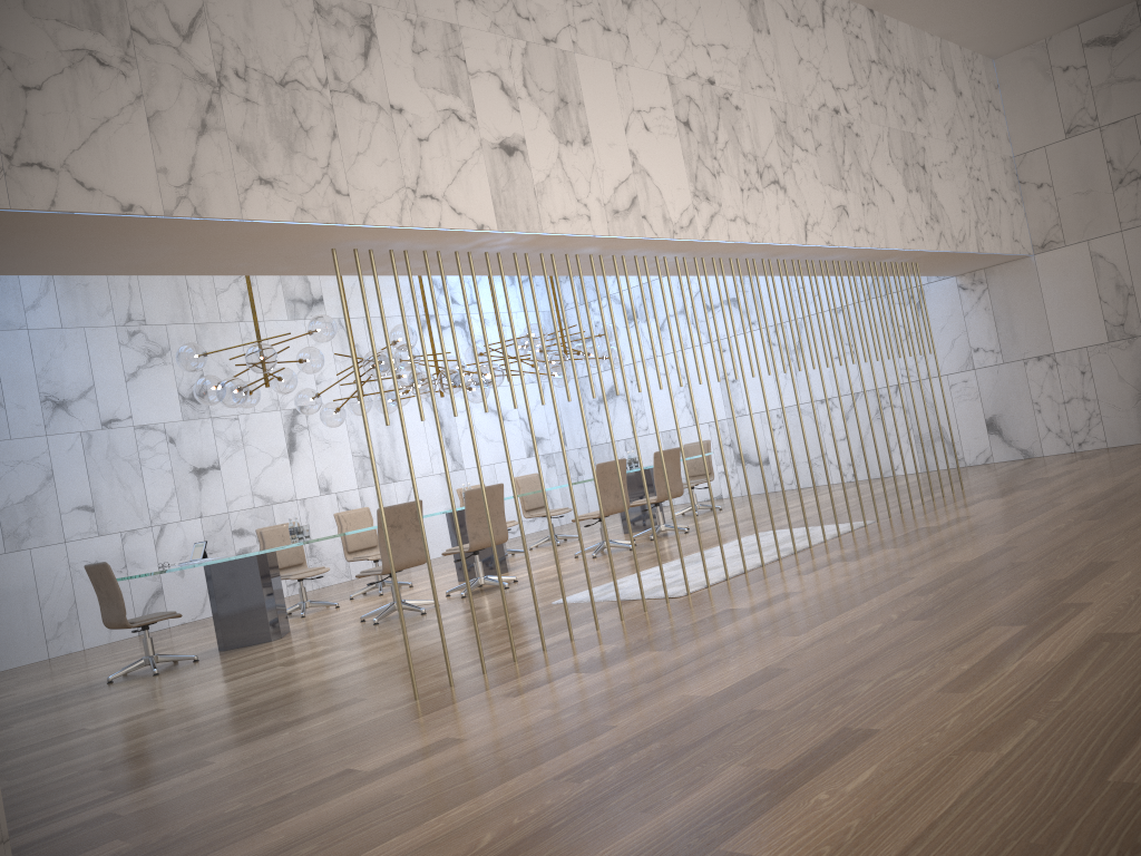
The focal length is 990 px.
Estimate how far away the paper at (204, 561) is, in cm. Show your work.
Endpoints: (183, 563), (231, 556)
Real size ~ 40.9 cm
Size in the image = sqrt((231 - 183)**2 + (563 - 556)**2) = 49 px
Depth = focal length * real size / size in the image = 990 * 40.9 / 49 = 826.3 cm
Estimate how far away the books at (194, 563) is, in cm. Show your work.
Endpoints: (178, 566), (212, 559)
Real size ~ 29.7 cm
Size in the image = sqrt((212 - 178)**2 + (566 - 559)**2) = 35 px
Depth = focal length * real size / size in the image = 990 * 29.7 / 35 = 840.1 cm
